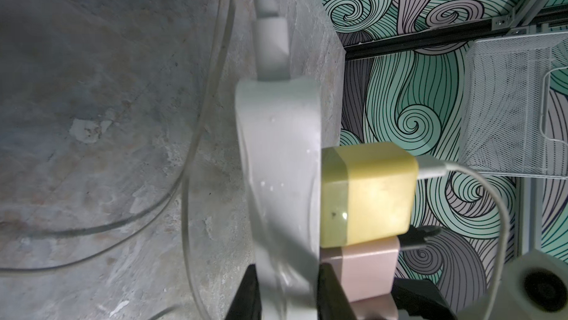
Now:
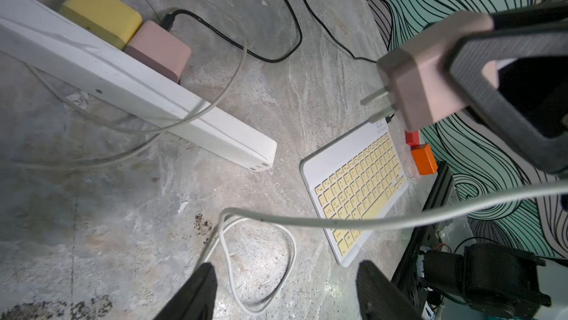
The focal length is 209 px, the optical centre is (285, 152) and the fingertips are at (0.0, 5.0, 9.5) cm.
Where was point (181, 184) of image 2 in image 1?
[135, 275]
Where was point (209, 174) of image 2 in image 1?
[170, 268]
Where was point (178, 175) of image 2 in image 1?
[139, 261]
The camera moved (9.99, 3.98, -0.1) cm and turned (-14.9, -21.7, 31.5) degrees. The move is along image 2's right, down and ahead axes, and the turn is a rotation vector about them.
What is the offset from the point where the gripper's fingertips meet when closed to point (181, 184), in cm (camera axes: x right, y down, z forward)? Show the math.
Same point in image 1: (135, 275)
Lens distortion: small
Corrected for the turn = (135, 275) rotated by (14.9, 21.7, -31.5) degrees = (291, 229)
Parallax in x = 291 - 181 = 110 px
Pixels from centre = 291 - 285 = 6 px
Depth = (focal length * move right - pixels from centre * move ahead) / parallax = (209 * 9.99 - 6 * (-0.1)) / 110 = (2087.91 - (-0.6)) / 110 = 2088.51 / 110 = 19.0 cm
Right of the camera ~ -9.5 cm
Down from the camera ~ 2.7 cm
Offset = (right, down, depth) - fingertips = (-9.5, 2.7, 19.0) - (0.0, 5.0, 9.5) = (-9.5, -2.3, 9.5) cm
If I closed now, would that point be between the fingertips? no
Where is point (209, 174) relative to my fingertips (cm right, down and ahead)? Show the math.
Same point in image 1: (170, 268)
Lens distortion: small
Corrected for the turn = (170, 268) rotated by (14.9, 21.7, -31.5) degrees = (311, 216)
Parallax in x = 311 - 209 = 102 px
Pixels from centre = 311 - 285 = 26 px
Depth = (focal length * move right - pixels from centre * move ahead) / parallax = (209 * 9.99 - 26 * (-0.1)) / 102 = (2087.91 - (-2.6)) / 102 = 2090.51 / 102 = 20.5 cm
Right of the camera ~ -7.5 cm
Down from the camera ~ 2.0 cm
Offset = (right, down, depth) - fingertips = (-7.5, 2.0, 20.5) - (0.0, 5.0, 9.5) = (-7.5, -3.0, 11.0) cm
If I closed now, would that point be between the fingertips? no
